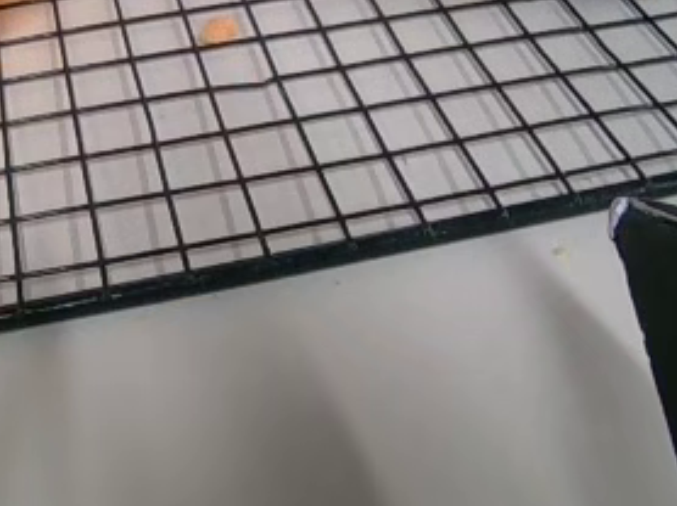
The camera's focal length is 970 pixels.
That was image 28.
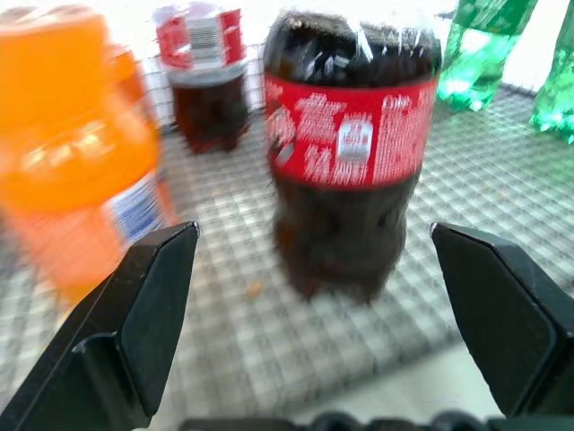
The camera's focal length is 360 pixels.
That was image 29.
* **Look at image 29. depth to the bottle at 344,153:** 11.4 cm.
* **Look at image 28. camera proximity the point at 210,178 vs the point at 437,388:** The point at 437,388.
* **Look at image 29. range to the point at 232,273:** 18.8 cm.
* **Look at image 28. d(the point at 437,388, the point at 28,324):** 6.2 cm.
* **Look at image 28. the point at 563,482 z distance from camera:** 13.4 cm.
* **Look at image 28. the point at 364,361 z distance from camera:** 14.4 cm.
